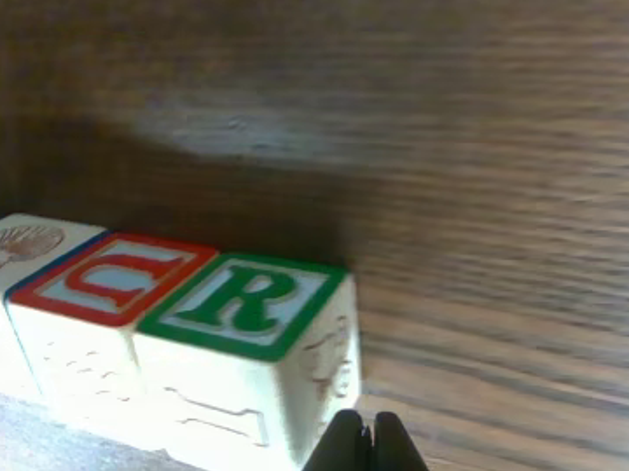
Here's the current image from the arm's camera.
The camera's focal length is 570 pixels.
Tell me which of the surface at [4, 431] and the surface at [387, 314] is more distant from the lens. Probably the surface at [4, 431].
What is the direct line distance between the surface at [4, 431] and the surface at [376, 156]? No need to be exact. I'd say 19 centimeters.
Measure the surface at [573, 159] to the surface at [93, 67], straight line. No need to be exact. Looks like 9 centimeters.
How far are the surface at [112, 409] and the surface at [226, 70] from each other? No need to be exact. Around 7 centimeters.
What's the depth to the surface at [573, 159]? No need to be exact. Approximately 8 centimeters.
